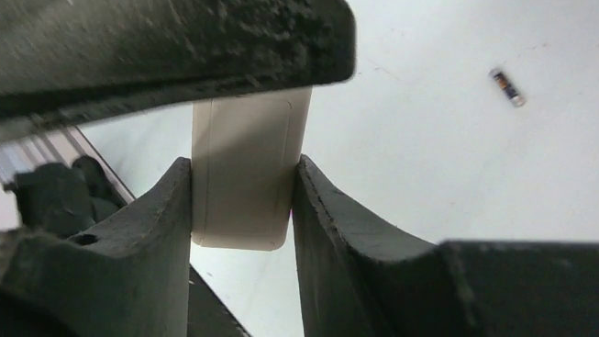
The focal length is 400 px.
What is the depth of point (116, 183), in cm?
50.5
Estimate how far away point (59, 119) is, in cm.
6.4
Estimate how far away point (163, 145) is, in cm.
50.2
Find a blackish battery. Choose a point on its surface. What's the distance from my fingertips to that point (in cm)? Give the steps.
Where the fingertips would meet: pixel (244, 163), depth ≈ 14.9 cm
Blackish battery: pixel (498, 75), depth ≈ 40.7 cm
Forward = object depth − fingertip depth = 40.7 − 14.9 = 25.8 cm
Right of the fingertips ≈ 26.3 cm
Down from the fingertips ≈ -6.1 cm
Straight-line distance = √(forward² + right² + down²) = √(25.8² + 26.3² + (-6.1)²) = 37.3 cm
